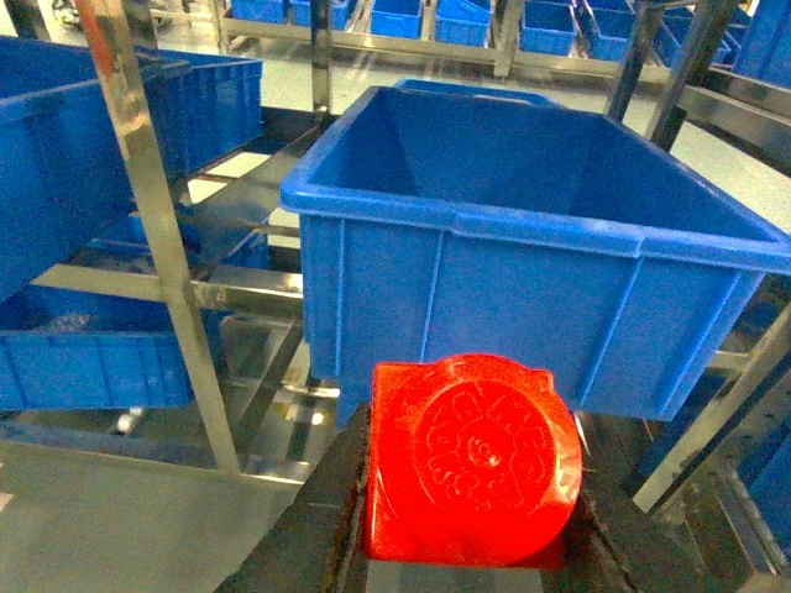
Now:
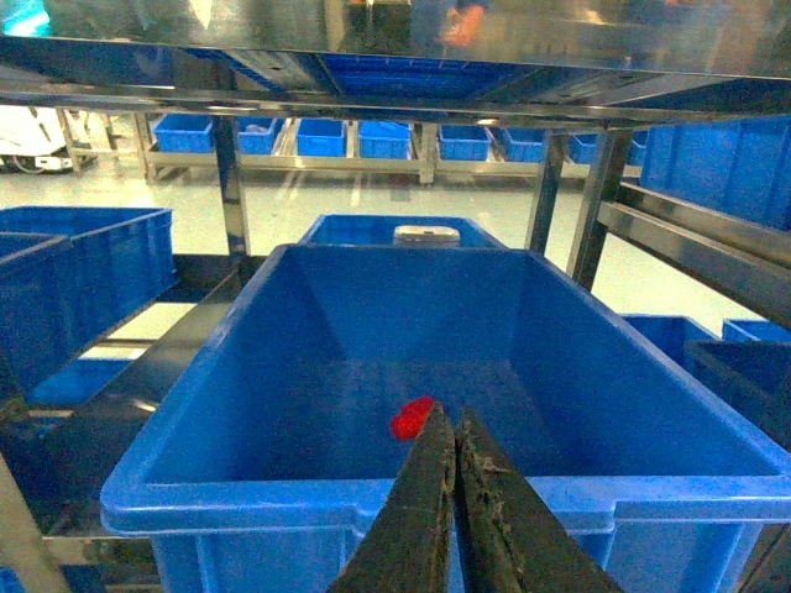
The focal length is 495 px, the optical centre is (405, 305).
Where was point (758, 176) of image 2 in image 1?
out of view
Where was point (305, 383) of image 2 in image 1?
hidden
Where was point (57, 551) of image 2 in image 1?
[199, 294]
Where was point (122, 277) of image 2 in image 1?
[222, 116]
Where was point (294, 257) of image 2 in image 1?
[385, 97]
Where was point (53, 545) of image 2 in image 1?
[197, 289]
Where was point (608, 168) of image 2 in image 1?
[700, 46]
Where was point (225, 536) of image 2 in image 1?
[359, 223]
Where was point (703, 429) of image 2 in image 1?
[729, 228]
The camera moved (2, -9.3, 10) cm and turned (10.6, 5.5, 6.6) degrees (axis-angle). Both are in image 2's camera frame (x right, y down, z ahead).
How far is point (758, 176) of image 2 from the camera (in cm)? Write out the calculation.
Same point in image 1: out of view, so can't triangulate
Depth ~ 77.3 cm
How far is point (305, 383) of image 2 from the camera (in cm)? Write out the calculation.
Same point in image 1: hidden, so can't triangulate
Depth ~ 65.4 cm
